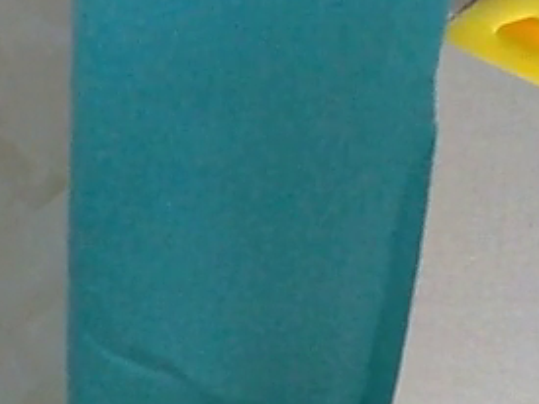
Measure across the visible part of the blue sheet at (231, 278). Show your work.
Actual span ≈ 2.5 cm
Edge pixels: (71, 276), (412, 282)
Span in pixels = √((412 - 71)² + (282 - 276)²) = 341 px
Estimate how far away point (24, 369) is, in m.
0.174
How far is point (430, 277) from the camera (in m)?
0.189
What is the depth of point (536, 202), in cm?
19.2
